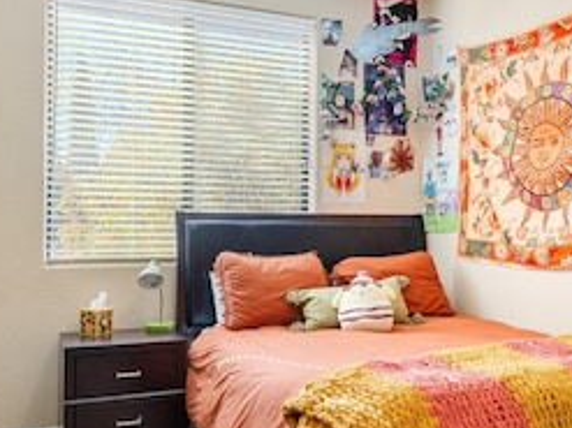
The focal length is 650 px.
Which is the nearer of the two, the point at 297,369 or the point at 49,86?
the point at 297,369

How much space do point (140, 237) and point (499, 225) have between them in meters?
1.91

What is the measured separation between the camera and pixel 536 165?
3.15 meters

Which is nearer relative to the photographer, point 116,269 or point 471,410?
point 471,410

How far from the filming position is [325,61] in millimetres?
3907

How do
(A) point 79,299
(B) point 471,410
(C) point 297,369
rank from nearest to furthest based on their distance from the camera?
(B) point 471,410 < (C) point 297,369 < (A) point 79,299

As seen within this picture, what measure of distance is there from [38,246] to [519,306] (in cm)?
245

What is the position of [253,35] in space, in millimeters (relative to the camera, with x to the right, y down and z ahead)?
(-170, -1007, 3771)

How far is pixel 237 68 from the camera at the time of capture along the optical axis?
12.2 feet

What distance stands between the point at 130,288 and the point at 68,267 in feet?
1.07

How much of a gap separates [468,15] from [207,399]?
8.48 feet

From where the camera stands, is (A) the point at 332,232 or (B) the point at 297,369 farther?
(A) the point at 332,232

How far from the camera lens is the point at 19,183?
3290mm

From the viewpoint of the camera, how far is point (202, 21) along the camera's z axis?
12.0ft

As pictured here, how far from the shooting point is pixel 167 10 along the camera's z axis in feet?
11.7

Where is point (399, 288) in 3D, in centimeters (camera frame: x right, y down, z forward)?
(60, 39, 332)

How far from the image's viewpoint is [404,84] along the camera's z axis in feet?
13.3

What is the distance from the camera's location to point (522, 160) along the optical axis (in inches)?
128

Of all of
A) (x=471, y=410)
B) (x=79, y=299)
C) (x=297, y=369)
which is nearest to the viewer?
(x=471, y=410)

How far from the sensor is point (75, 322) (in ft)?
11.0

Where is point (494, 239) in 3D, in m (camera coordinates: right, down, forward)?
(1.13, 0.14, 3.42)

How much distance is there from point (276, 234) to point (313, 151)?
1.96 ft

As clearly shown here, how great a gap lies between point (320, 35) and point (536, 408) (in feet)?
8.88
